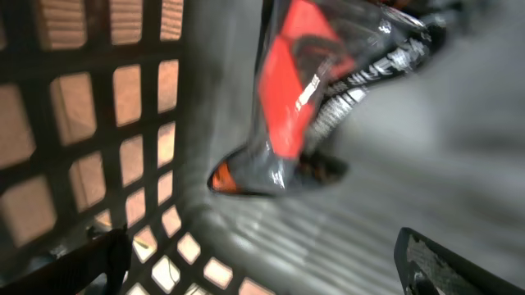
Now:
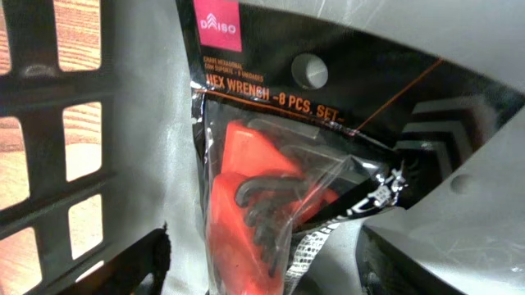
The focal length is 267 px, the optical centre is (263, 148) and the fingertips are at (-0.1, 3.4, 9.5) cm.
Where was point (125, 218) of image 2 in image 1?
[192, 96]
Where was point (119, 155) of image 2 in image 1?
[192, 33]
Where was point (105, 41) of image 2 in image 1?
out of view
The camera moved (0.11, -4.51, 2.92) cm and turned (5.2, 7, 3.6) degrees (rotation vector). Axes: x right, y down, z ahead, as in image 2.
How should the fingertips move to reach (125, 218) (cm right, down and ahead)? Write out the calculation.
Same point in image 1: (192, 96)
Lens distortion: small
Corrected for the turn = (192, 96) rotated by (-5.2, -7, -3.6) degrees = (154, 125)
Parallax in y = 125 − 218 = -93 px
Pixels from centre = 125 − 148 = -23 px
Depth = (focal length × move down − pixels from centre × move ahead) ÷ parallax = (267 × (-4.51) − (-23) × 2.92) ÷ (-93) = (-1204.17 − (-67.16)) ÷ (-93) = -1137.01 ÷ (-93) = 12.2 cm
Right of the camera = (x − centre x) × depth ÷ focal length = (125 − 263) × 12.2 ÷ 267 = -6.3 cm
Down from the camera = (y − centre y) × depth ÷ focal length = (218 − 148) × 12.2 ÷ 267 = 3.2 cm
From the fingertips = (right, down, depth) − fingertips = (-6.3, 3.2, 12.2) − (-0.1, 3.4, 9.5) = (-6.2, -0.2, 2.7) cm
Between the fingers? no
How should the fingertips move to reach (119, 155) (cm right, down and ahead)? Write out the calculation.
Same point in image 1: (192, 33)
Lens distortion: small
Corrected for the turn = (192, 33) rotated by (-5.2, -7, -3.6) degrees = (152, 62)
Parallax in y = 62 − 155 = -93 px
Pixels from centre = 62 − 148 = -86 px
Depth = (focal length × move down − pixels from centre × move ahead) ÷ parallax = (267 × (-4.51) − (-86) × 2.92) ÷ (-93) = (-1204.17 − (-251.12)) ÷ (-93) = -953.05 ÷ (-93) = 10.2 cm
Right of the camera = (x − centre x) × depth ÷ focal length = (119 − 263) × 10.2 ÷ 267 = -5.5 cm
Down from the camera = (y − centre y) × depth ÷ focal length = (155 − 148) × 10.2 ÷ 267 = 0.3 cm
From the fingertips = (right, down, depth) − fingertips = (-5.5, 0.3, 10.2) − (-0.1, 3.4, 9.5) = (-5.4, -3.1, 0.7) cm
Between the fingers? no
